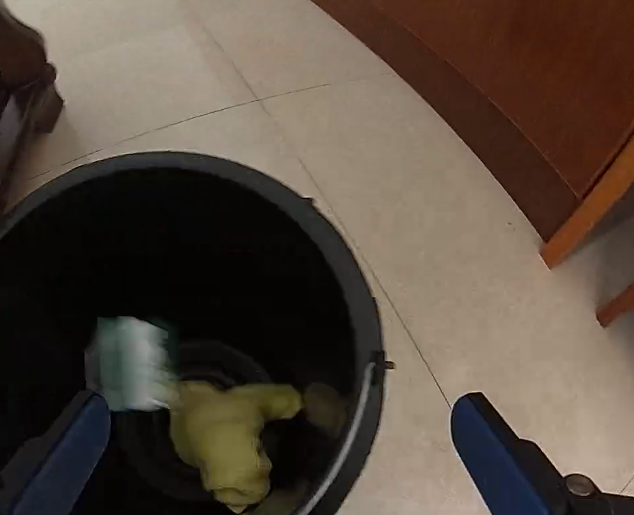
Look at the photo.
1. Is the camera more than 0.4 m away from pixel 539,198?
Yes.
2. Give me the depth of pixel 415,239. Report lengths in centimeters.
It's roughly 51.5 cm from the lens.
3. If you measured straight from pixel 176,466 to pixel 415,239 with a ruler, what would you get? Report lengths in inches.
Just about 15.2 in.
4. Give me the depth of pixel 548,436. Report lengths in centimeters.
Depth: 39.5 cm.
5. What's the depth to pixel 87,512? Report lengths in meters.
Approximately 0.198 m.
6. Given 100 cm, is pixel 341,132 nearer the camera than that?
Yes.
